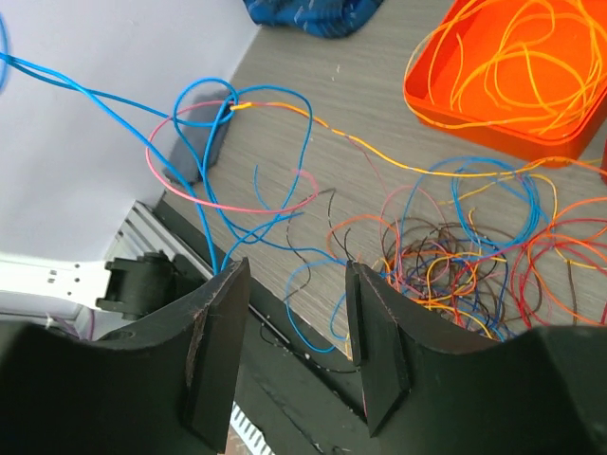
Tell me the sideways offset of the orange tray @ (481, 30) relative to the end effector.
Right by 8.4 inches
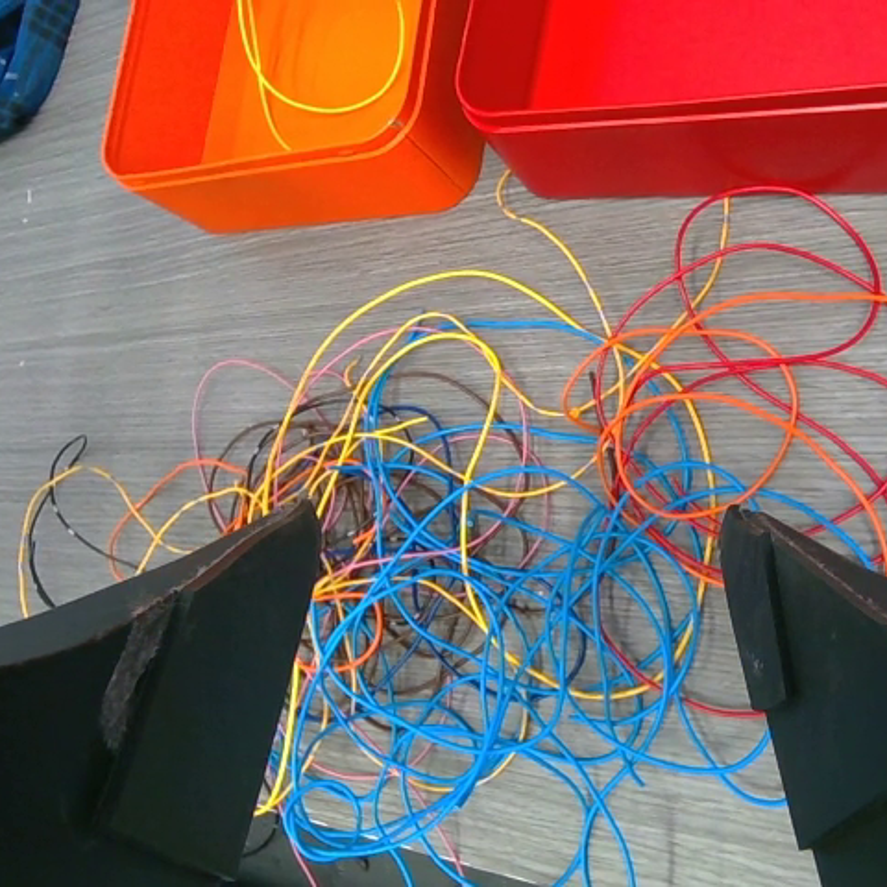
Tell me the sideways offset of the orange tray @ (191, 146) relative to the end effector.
Left by 7.4 inches
